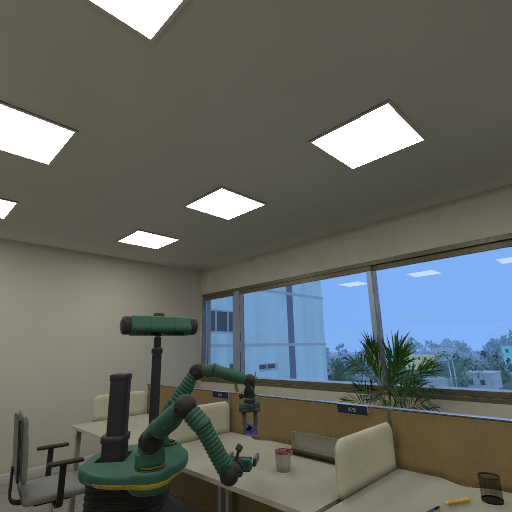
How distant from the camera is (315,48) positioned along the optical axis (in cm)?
172.0

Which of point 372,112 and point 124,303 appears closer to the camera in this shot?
point 372,112

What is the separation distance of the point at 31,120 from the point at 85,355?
3.55 meters

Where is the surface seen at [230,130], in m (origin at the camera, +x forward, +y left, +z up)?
(2.347, 0.170, 0.835)

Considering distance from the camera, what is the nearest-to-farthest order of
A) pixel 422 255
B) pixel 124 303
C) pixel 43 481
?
pixel 43 481 < pixel 422 255 < pixel 124 303

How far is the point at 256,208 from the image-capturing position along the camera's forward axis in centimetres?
363.3

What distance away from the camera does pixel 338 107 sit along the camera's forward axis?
2148mm

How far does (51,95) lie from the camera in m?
1.99

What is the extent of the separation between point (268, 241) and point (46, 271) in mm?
2974

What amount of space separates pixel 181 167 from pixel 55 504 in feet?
8.44

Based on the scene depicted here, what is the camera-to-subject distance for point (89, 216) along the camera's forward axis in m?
3.77

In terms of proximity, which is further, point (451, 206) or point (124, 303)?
point (124, 303)

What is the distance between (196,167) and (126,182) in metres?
0.68

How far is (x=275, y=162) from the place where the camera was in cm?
276.6

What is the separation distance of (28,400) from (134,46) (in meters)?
4.34

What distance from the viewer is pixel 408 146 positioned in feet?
8.42

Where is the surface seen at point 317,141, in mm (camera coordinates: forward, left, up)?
(2473, -431, 803)

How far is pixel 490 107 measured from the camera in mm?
2183

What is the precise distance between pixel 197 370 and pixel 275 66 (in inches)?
67.19

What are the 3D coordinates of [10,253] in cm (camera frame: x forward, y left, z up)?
(442.3, 307.8, 3.1)

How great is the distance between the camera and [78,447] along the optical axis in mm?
3210

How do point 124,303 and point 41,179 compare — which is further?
point 124,303

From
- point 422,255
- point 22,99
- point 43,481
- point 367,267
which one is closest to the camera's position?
point 22,99
